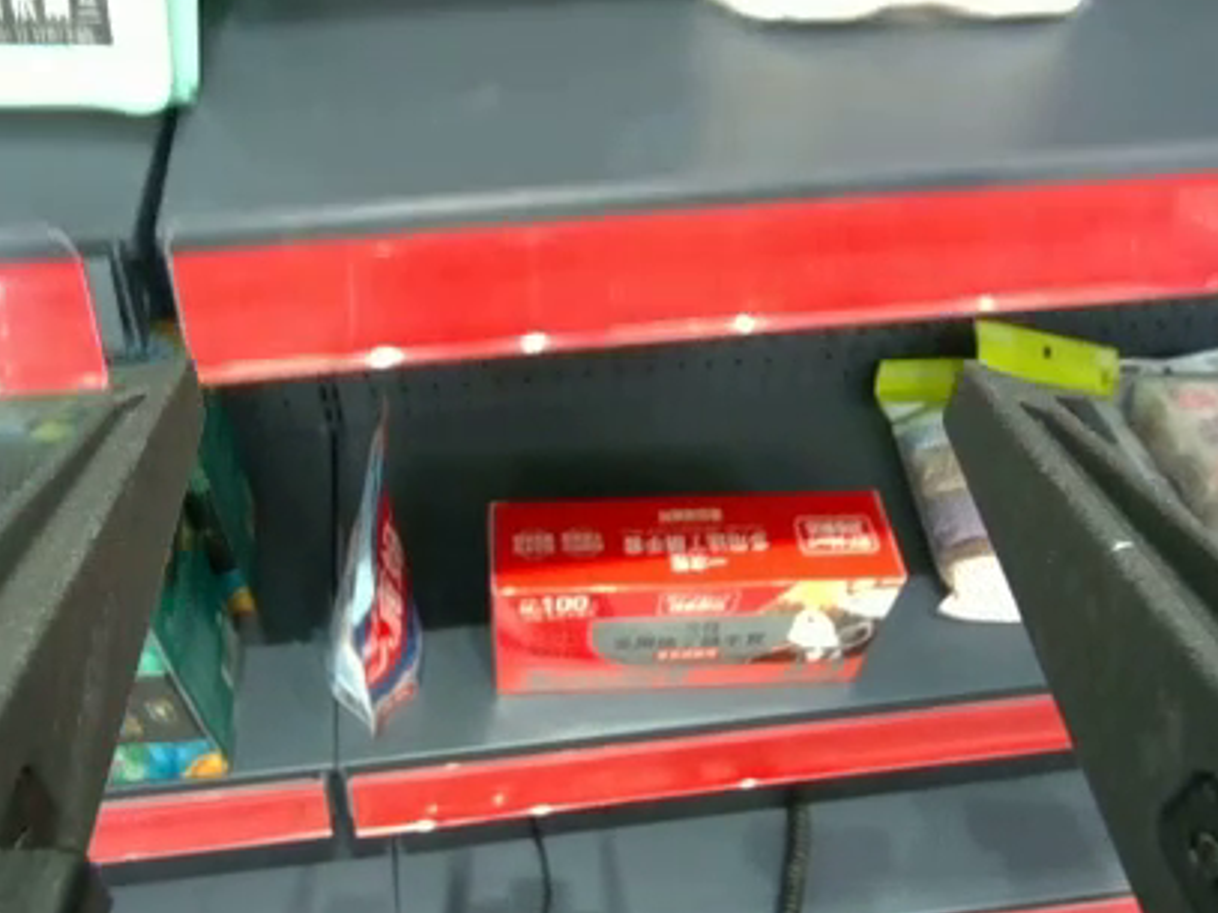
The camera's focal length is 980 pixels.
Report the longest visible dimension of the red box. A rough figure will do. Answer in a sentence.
That's around 0.24 m.
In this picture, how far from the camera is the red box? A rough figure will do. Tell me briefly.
Depth: 0.57 m.
